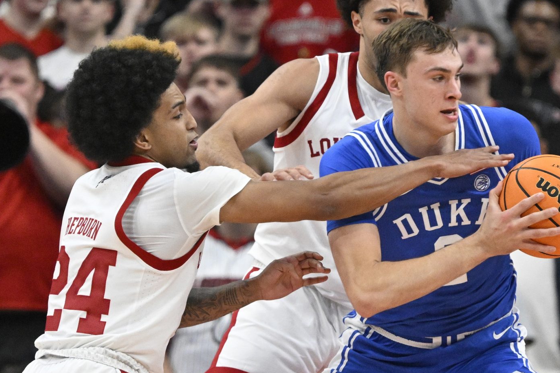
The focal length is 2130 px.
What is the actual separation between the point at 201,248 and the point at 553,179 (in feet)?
4.66

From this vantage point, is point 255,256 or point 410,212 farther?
point 255,256

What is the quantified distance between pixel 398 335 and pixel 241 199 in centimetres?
158

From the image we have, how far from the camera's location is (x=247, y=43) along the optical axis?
710 inches

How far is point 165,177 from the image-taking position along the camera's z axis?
7975 millimetres

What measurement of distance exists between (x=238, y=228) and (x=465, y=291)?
534cm

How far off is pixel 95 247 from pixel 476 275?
6.25ft

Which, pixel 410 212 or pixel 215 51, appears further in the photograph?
pixel 215 51

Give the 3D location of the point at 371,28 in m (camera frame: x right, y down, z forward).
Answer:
(0.43, -0.75, 10.09)

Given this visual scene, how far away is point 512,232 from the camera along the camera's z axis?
7.91 m

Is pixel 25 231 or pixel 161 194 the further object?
pixel 25 231

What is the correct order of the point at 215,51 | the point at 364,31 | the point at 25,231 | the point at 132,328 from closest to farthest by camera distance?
the point at 132,328
the point at 364,31
the point at 25,231
the point at 215,51

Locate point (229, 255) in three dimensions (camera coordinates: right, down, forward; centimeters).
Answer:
(-33, 46, 1418)

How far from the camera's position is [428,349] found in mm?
9229

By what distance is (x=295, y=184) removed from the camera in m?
8.14

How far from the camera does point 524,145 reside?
8.97m

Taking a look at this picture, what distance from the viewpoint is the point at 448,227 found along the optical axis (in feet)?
29.3

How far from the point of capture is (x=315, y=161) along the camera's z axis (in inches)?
408

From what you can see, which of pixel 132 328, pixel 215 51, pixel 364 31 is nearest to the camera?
pixel 132 328

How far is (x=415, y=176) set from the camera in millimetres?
8265

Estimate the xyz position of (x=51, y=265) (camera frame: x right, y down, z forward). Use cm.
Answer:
(-148, 51, 1388)

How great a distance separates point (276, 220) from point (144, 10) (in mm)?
10961

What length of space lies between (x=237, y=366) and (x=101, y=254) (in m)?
2.23
